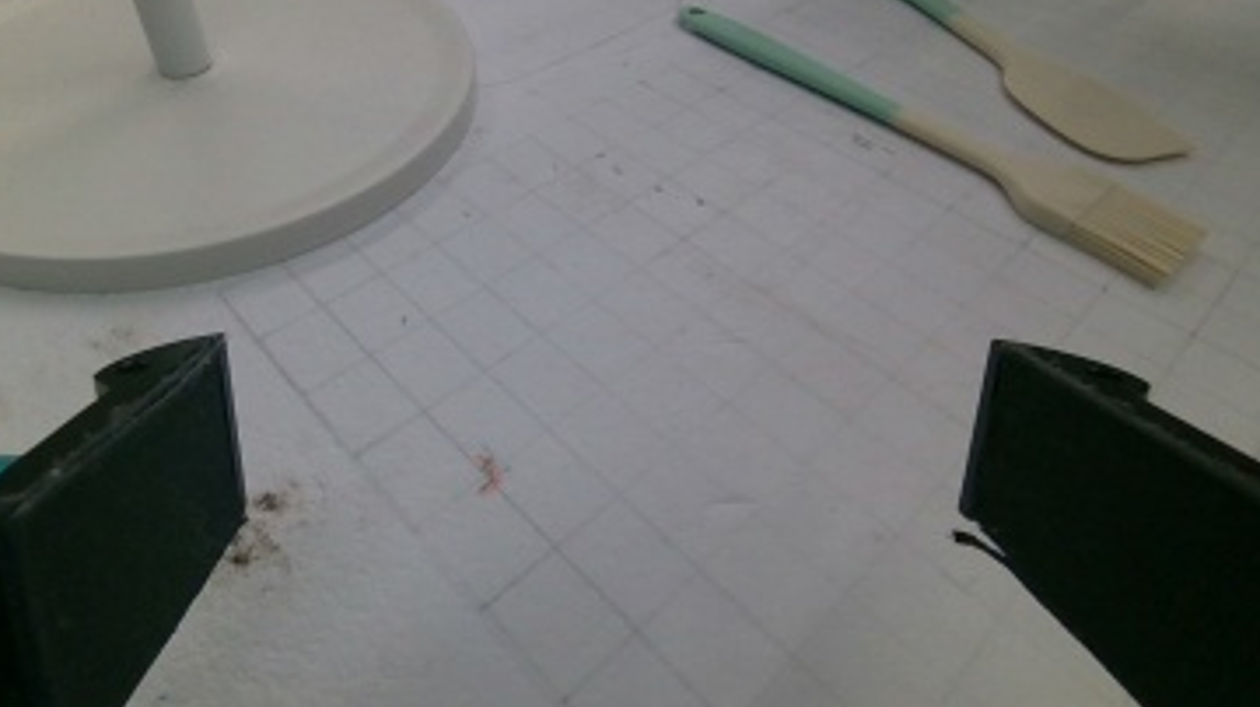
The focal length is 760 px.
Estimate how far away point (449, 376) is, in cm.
19.5
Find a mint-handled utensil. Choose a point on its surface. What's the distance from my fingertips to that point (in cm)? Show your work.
Where the fingertips would meet: pixel (589, 374), depth ≈ 11.4 cm
Mint-handled utensil: pixel (1104, 218), depth ≈ 23.3 cm
Forward = object depth − fingertip depth = 23.3 − 11.4 = 11.9 cm
Right of the fingertips ≈ 17.0 cm
Down from the fingertips ≈ -4.0 cm
Straight-line distance = √(forward² + right² + down²) = √(11.9² + 17.0² + (-4.0)²) = 21.1 cm
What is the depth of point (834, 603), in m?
0.157
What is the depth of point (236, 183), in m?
0.230
